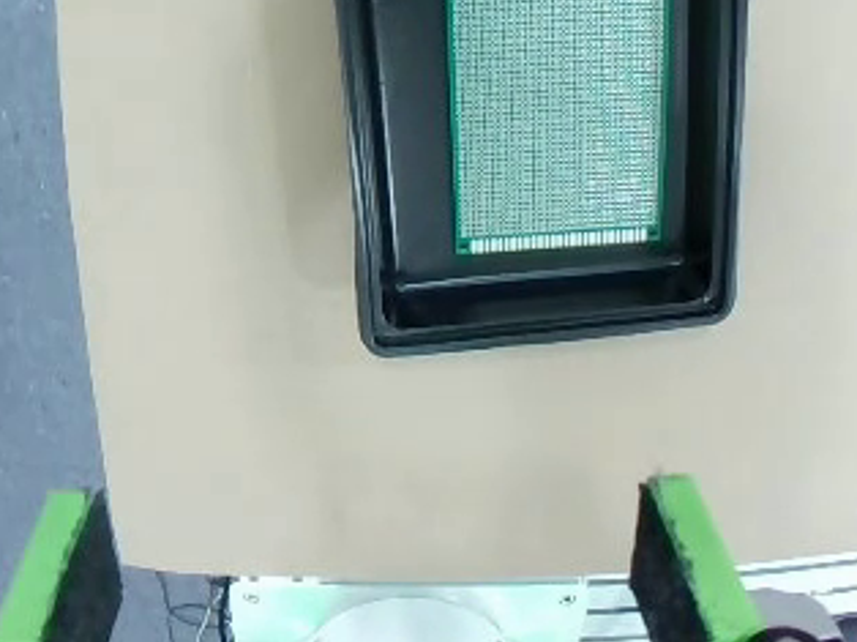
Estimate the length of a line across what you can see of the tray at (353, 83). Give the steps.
Actual span ~ 13.4 cm
Edges: (346, 84), (742, 45)
Span in the image = sqrt((742 - 346)**2 + (84 - 45)**2) = 398 px
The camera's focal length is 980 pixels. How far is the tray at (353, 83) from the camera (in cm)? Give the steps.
Distance = focal length * actual span / span in the image = 980 * 13.4 / 398 = 33.0 cm
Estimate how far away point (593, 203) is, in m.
0.365
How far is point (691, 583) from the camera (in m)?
0.110
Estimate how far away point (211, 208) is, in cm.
36.9
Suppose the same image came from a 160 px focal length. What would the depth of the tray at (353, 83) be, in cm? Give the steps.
Distance = focal length * actual span / span in the image = 160 * 13.4 / 398 = 5.4 cm
